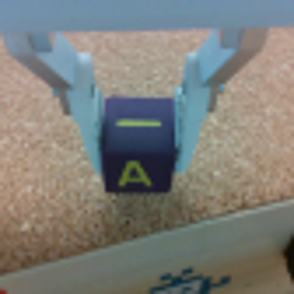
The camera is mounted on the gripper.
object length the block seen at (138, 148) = 2 in
